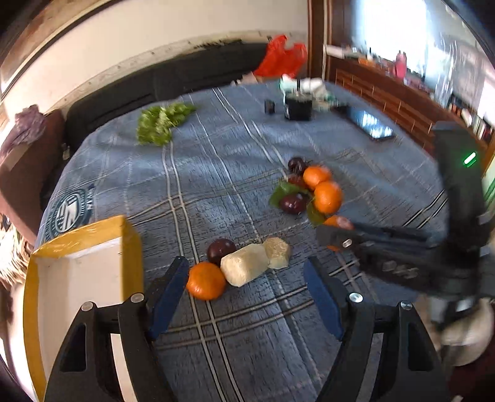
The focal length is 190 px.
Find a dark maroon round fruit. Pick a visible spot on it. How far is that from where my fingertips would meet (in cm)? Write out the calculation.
Where the fingertips would meet: pixel (246, 257), depth ≈ 13.1 cm
Dark maroon round fruit: pixel (293, 204), depth ≈ 20.3 cm
Ahead = object depth − fingertip depth = 20.3 − 13.1 = 7.2 cm
Right of the fingertips ≈ 5.0 cm
Down from the fingertips ≈ -3.8 cm
Total distance = √(ahead² + right² + down²) = √(7.2² + 5.0² + (-3.8)²) = 9.6 cm
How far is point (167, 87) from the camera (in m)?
1.05
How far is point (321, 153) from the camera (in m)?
0.28
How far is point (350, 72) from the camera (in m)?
0.84
